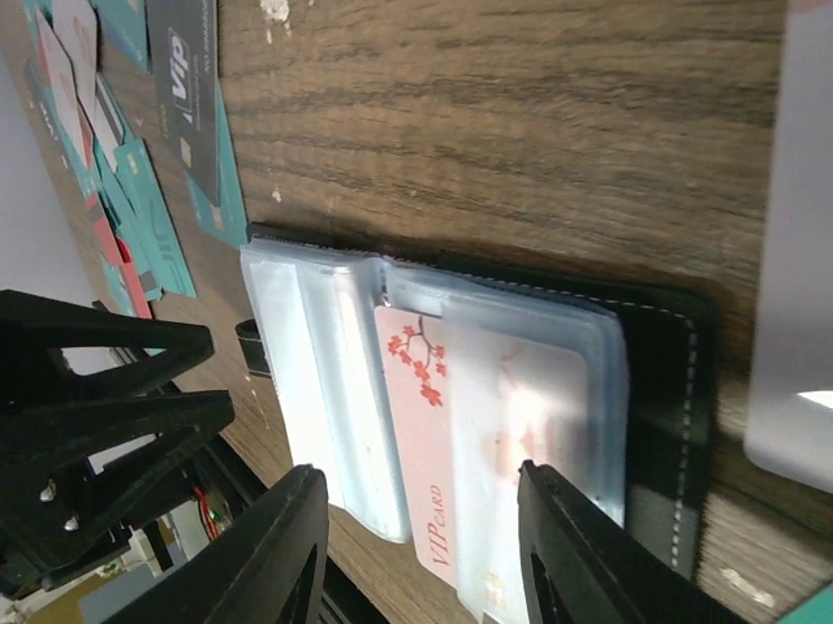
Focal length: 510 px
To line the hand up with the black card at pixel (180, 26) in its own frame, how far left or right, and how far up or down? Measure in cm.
left: 8.5 cm and up: 8.8 cm
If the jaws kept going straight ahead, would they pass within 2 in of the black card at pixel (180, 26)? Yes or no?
no
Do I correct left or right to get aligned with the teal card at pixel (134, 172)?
left
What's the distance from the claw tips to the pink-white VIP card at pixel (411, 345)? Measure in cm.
3.6 cm
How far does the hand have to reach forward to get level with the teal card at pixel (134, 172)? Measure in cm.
20.8 cm
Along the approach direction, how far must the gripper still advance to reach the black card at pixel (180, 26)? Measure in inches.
5.0 in
